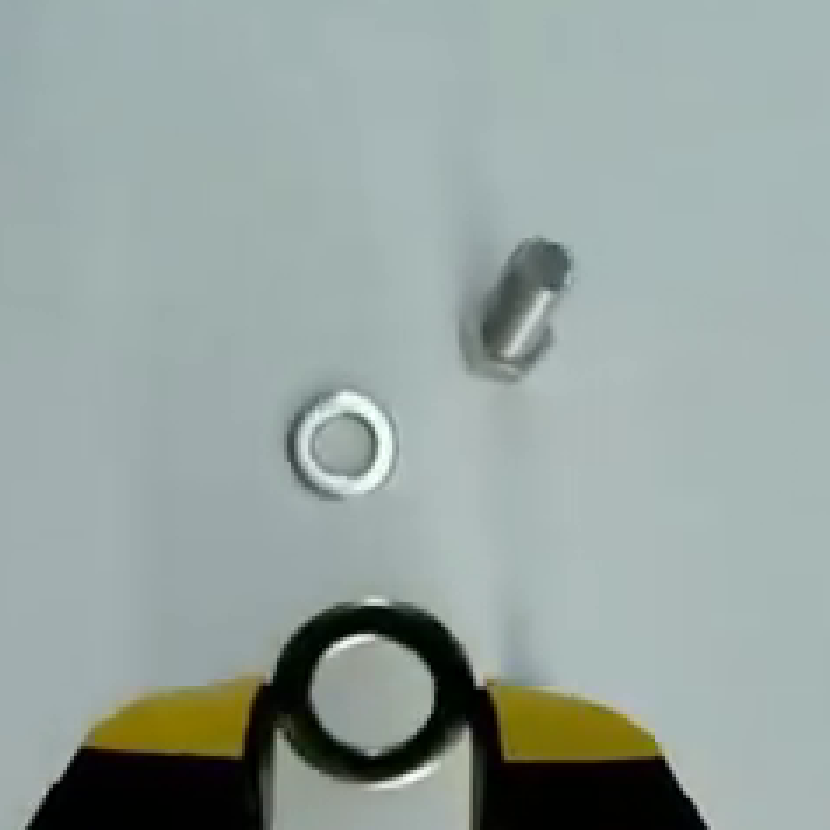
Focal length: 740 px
Question: If someone slid the silvery loose washer located at (x=309, y=432) over to the large bolt located at (x=520, y=306), would it travel up or down in the frame?
Answer: up

Question: Is the silvery loose washer located at (x=309, y=432) less wide than 0.071 meters? Answer yes or no.
Answer: Yes

Question: Is the silvery loose washer located at (x=309, y=432) on the right-hand or left-hand side of the large bolt located at (x=520, y=306) in this picture?
Answer: left

